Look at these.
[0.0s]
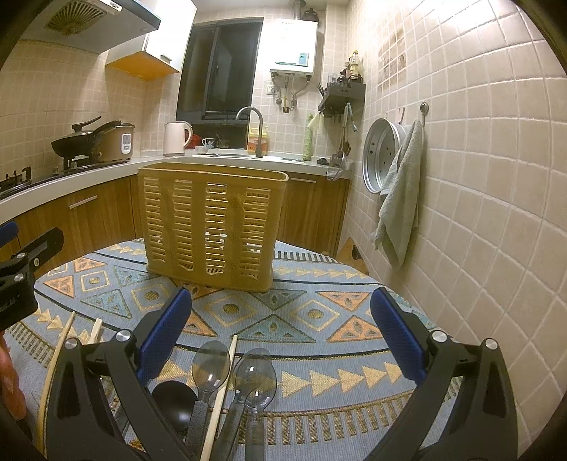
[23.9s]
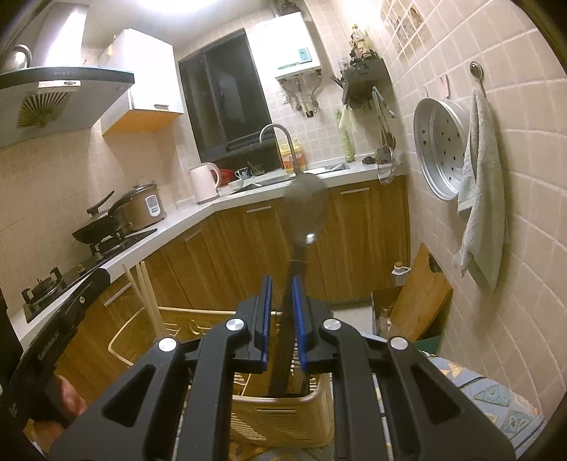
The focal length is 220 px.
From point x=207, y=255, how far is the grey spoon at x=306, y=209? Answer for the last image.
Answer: I'd say 1040mm.
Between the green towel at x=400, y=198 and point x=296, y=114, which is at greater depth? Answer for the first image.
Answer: Point x=296, y=114, I'd say.
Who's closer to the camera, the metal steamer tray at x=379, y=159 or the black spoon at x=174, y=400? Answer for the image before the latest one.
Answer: Going with the black spoon.
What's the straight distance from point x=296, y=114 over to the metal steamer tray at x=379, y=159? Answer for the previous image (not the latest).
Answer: Best guess: 1084mm.
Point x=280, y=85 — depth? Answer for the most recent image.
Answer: Point x=280, y=85 sits about 1351mm away.
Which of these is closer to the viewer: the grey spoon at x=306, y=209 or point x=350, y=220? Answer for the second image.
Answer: The grey spoon at x=306, y=209 is closer to the camera.
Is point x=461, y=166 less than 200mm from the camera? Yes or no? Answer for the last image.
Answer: no
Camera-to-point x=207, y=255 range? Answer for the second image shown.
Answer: About 1082mm from the camera.
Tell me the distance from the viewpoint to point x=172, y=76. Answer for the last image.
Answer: It's 1165mm away.
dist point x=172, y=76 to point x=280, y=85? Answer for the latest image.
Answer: Just about 833mm.
